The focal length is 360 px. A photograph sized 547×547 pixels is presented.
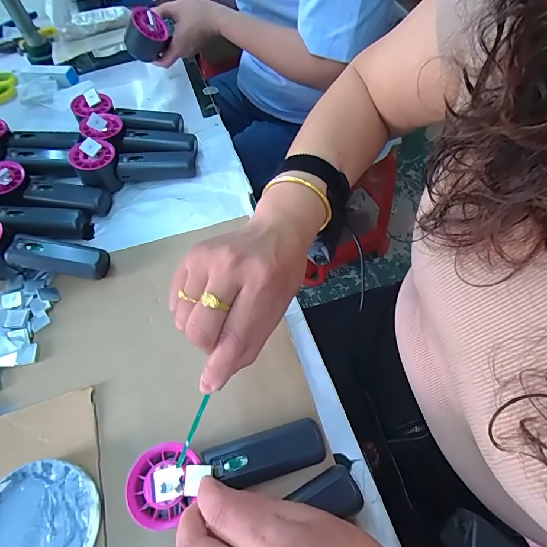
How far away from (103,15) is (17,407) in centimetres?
72.7

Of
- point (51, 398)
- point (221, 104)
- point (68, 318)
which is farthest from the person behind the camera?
point (221, 104)

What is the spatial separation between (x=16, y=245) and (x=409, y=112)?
43.2 cm

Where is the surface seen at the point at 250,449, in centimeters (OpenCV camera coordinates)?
(-1.9, 14.8, 30.0)

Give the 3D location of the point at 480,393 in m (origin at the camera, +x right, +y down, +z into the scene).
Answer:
(0.121, 0.070, 0.208)

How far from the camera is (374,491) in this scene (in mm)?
310

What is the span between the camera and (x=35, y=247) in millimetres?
408

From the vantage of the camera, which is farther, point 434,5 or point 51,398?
point 51,398

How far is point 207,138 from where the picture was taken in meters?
0.56

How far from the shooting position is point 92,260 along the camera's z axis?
1.342 feet

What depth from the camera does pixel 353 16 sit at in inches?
19.84

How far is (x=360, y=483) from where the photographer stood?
0.31 m

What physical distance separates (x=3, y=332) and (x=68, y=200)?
182 mm

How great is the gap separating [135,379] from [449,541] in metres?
0.30

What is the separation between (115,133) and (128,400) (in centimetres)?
36.5

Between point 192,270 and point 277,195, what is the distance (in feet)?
0.34

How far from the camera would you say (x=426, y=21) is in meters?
0.27

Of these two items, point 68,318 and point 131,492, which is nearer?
point 131,492

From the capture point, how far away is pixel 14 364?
1.240 ft

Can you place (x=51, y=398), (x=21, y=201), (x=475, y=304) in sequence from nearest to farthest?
(x=475, y=304) → (x=51, y=398) → (x=21, y=201)

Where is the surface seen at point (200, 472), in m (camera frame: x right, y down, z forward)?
(-0.055, 0.151, 0.272)

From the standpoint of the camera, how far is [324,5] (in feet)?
1.65

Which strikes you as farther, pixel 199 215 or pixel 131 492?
pixel 199 215
